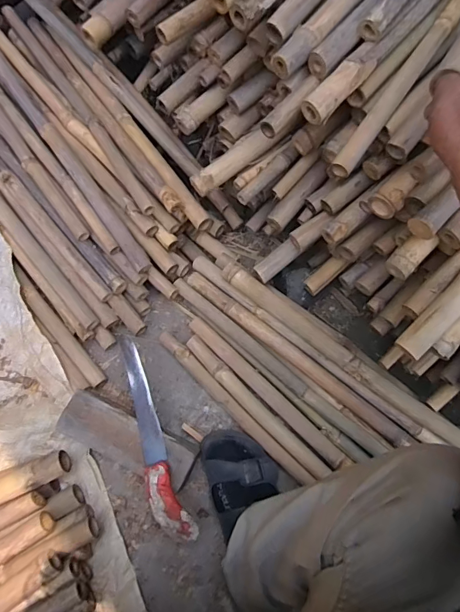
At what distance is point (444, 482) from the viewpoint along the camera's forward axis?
1.126 feet

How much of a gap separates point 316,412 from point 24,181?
68.3 cm

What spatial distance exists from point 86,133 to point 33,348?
0.41 m

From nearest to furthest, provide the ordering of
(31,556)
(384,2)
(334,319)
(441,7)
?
(384,2), (441,7), (31,556), (334,319)

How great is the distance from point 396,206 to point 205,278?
1.154 ft

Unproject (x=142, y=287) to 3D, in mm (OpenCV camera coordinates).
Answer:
(-166, -35, 795)

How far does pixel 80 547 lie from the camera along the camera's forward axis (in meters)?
0.66

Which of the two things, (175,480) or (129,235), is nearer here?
(175,480)

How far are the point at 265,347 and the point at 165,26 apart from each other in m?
0.55

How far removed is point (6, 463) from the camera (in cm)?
73.8

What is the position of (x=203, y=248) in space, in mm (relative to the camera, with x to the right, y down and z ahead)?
(-55, -116, 844)

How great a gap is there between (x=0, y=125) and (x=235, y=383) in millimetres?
673

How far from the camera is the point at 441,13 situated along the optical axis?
558mm

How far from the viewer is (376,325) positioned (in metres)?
0.70

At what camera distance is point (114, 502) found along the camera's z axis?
71.8cm

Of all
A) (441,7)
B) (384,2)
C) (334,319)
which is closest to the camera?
(384,2)

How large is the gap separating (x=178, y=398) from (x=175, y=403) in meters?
0.01

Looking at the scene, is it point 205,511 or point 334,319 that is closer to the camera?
point 205,511

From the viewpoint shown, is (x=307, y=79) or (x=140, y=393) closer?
(x=307, y=79)

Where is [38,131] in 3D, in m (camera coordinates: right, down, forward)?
(-0.354, -0.323, 0.773)

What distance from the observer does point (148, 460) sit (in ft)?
2.21

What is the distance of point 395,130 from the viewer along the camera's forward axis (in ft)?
1.81

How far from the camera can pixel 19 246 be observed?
794 millimetres
